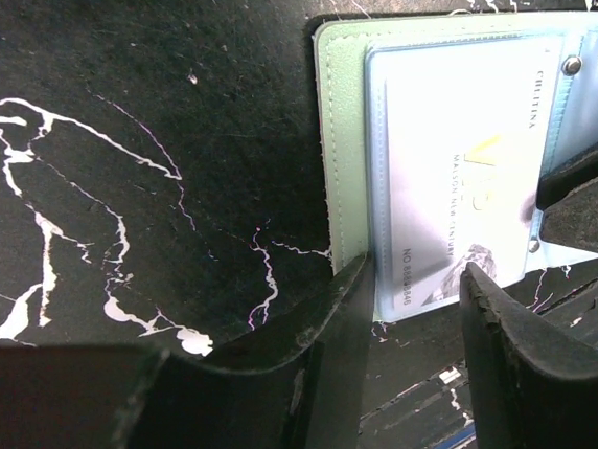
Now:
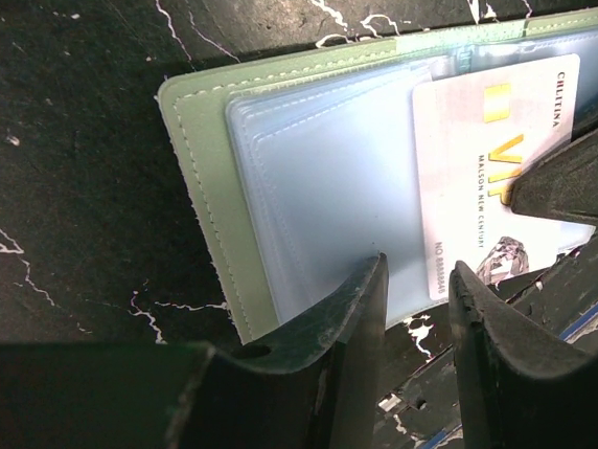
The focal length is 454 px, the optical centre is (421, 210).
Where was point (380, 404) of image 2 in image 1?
[439, 375]
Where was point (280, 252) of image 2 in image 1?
[384, 209]
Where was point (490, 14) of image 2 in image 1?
out of view
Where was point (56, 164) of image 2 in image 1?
[220, 104]
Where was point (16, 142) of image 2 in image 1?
[194, 81]
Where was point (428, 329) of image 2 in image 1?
hidden
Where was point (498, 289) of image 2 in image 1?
[567, 277]
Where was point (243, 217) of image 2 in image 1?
[358, 171]
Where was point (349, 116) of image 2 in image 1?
[464, 87]
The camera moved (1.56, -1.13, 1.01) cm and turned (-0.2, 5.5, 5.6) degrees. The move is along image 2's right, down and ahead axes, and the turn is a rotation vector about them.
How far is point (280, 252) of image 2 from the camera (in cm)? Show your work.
In image 1: (384, 209)
Lens distortion: small
Corrected for the turn = (384, 209) rotated by (0.2, -5.5, -5.6) degrees = (340, 213)
Shift in x = 340 - 280 = 60 px
Pixels from centre = 340 - 421 = -81 px
Depth = (focal length * move right - pixels from centre * move ahead) / shift = (454 * 1.56 - (-81) * 1.01) / 60 = (708.24 - (-81.81)) / 60 = 790.05 / 60 = 13.2 cm
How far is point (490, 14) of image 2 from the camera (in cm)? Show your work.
In image 1: out of view, so can't triangulate
Depth ≈ 13.3 cm
